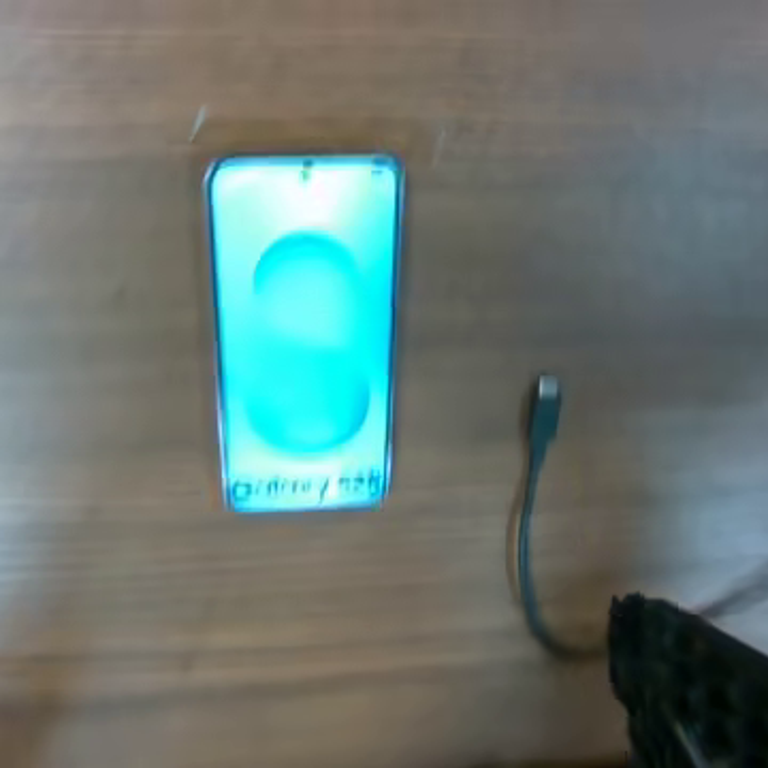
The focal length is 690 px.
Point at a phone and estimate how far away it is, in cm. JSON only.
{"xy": [306, 210], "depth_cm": 25.1}
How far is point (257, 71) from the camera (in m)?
0.240
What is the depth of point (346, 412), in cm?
28.4
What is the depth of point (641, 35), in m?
0.248
